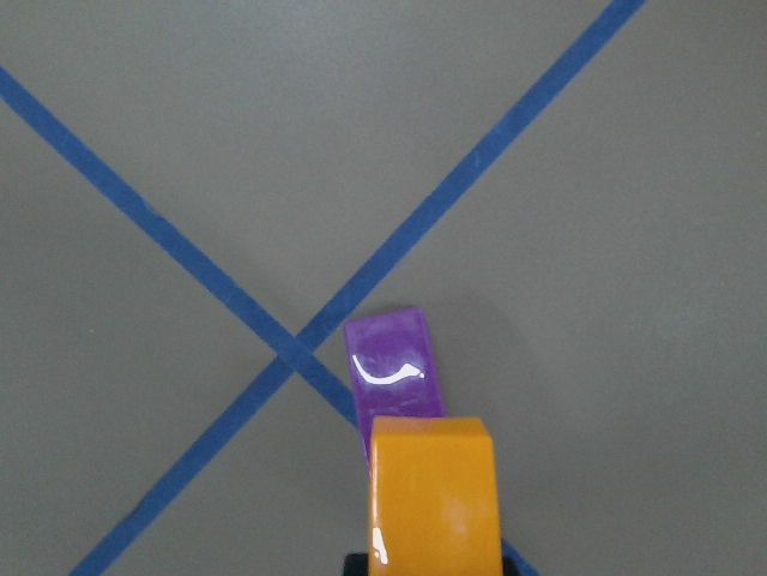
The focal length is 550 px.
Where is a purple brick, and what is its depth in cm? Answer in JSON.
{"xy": [391, 366], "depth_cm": 20.1}
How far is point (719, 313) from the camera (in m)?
0.223
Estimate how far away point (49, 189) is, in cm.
22.9
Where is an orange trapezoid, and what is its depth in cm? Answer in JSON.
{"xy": [433, 492], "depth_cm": 13.9}
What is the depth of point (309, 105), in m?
0.226
